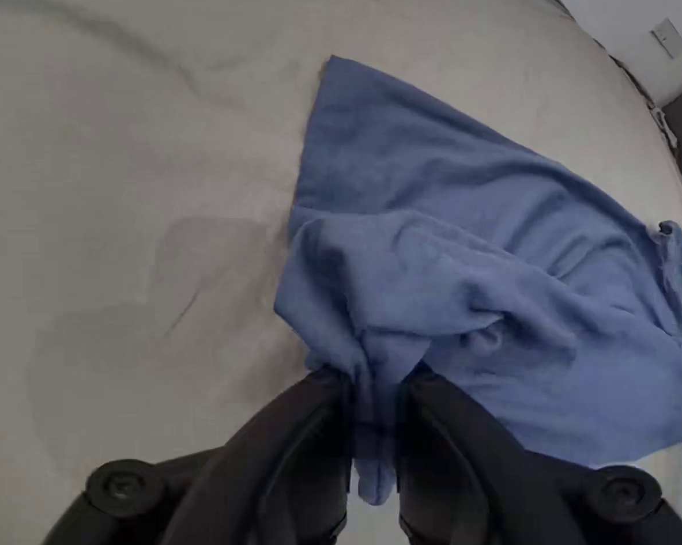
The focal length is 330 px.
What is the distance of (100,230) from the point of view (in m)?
0.138

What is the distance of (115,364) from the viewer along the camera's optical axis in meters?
0.130

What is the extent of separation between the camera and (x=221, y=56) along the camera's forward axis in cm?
18.1

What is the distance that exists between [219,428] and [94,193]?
133 mm

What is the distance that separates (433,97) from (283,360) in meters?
0.222

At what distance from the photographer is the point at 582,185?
26.6 centimetres

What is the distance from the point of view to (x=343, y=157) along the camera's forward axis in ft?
0.637

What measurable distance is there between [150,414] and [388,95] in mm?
249

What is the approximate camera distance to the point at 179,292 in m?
0.147

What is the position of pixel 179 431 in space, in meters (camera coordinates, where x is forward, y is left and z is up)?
(0.133, 0.076, -0.077)

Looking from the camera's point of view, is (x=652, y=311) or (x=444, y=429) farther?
(x=652, y=311)

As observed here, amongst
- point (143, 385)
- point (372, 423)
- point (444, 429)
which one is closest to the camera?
point (444, 429)

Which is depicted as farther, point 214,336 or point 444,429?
point 214,336

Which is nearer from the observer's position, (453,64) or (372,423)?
(372,423)

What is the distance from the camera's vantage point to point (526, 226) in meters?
0.227

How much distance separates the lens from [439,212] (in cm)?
20.7

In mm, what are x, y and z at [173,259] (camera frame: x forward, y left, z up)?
(149, 82, 4)

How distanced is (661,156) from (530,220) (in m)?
0.855

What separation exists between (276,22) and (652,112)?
1.444 m

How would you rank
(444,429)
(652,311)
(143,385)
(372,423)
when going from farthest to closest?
(652,311) → (143,385) → (372,423) → (444,429)

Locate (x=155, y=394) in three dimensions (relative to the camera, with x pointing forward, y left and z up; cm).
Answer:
(13.3, 8.7, -5.9)

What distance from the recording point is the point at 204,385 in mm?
142

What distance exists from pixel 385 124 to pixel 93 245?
0.648 ft
